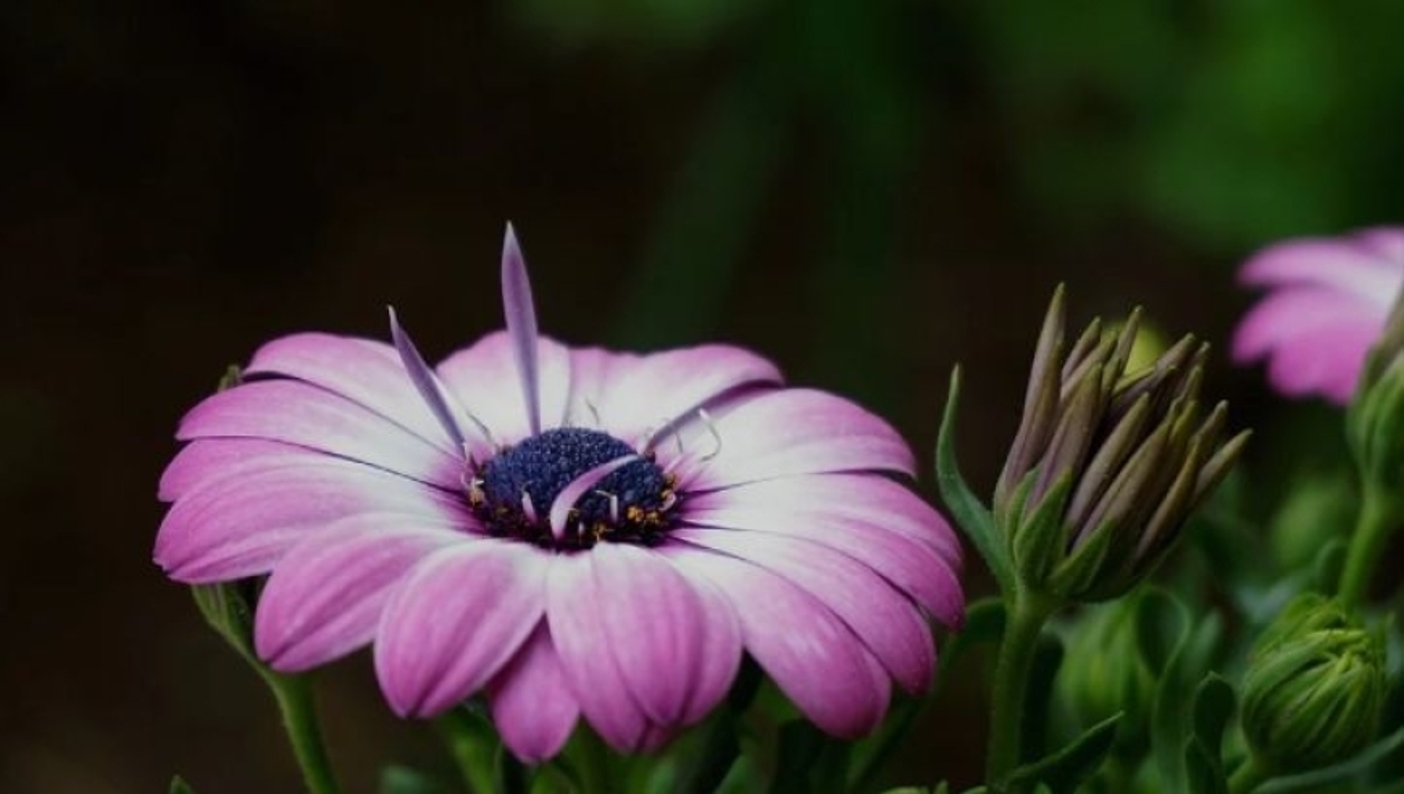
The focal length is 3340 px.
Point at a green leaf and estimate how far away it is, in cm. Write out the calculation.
Position in the image: (965, 497)
Edge pixels: (951, 371), (1001, 591)
Span in the image = √((1001 - 951)² + (591 - 371)²) = 226 px
True span ≈ 1.9 cm
Distance from the camera = focal length × true span / span in the image = 3340 × 1.9 / 226 = 28.1 cm
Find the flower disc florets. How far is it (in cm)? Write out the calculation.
Position in the image: (555, 470)
Edge pixels: (470, 484), (675, 497)
Span in the image = √((675 - 470)² + (497 - 484)²) = 205 px
True span ≈ 1.7 cm
Distance from the camera = focal length × true span / span in the image = 3340 × 1.7 / 205 = 27.7 cm
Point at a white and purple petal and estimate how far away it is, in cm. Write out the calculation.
Position in the image: (284, 515)
Edge pixels: (158, 541), (452, 496)
Span in the image = √((452 - 158)² + (541 - 496)²) = 297 px
True span ≈ 2.2 cm
Distance from the camera = focal length × true span / span in the image = 3340 × 2.2 / 297 = 24.7 cm
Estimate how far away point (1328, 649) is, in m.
0.277
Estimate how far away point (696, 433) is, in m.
0.287
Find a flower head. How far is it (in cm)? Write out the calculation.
Position in the image: (562, 531)
Edge pixels: (162, 480), (956, 583)
Span in the image = √((956 - 162)² + (583 - 480)²) = 801 px
True span ≈ 6.1 cm
Distance from the camera = focal length × true span / span in the image = 3340 × 6.1 / 801 = 25.4 cm
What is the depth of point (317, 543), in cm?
24.3
